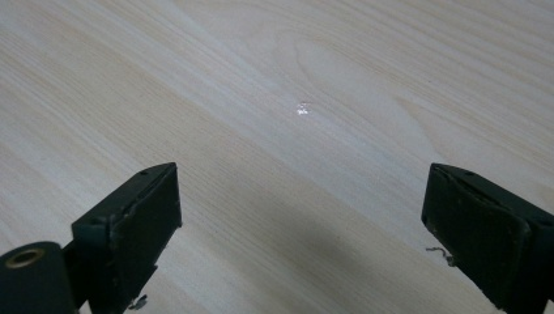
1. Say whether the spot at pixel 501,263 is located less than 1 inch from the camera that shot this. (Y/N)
N
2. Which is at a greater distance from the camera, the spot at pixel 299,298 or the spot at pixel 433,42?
The spot at pixel 433,42
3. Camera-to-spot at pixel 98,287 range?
2.4 inches
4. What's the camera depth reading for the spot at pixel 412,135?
6.2 inches
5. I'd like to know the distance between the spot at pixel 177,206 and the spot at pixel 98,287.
1.3 inches
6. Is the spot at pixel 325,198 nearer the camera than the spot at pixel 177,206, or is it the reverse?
The spot at pixel 177,206
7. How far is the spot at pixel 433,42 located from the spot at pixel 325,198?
4.7 inches
